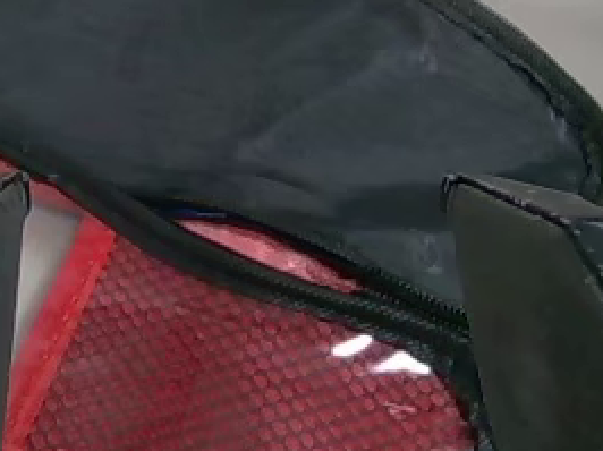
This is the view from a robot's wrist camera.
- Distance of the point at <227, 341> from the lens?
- Roughly 223 millimetres.
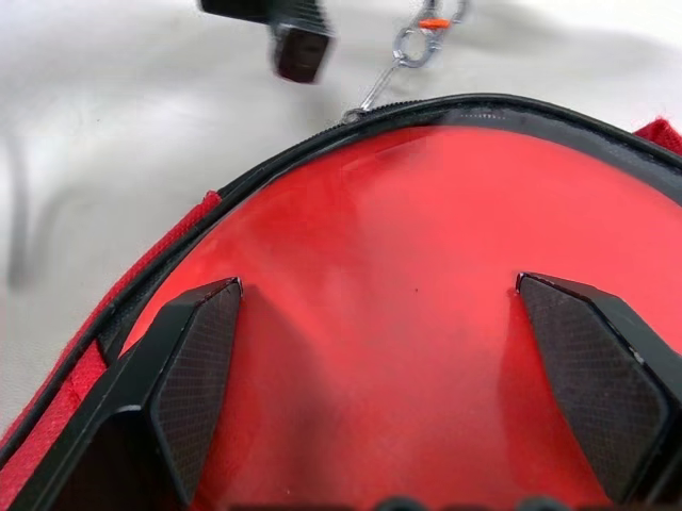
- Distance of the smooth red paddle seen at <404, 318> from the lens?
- Roughly 103 millimetres.
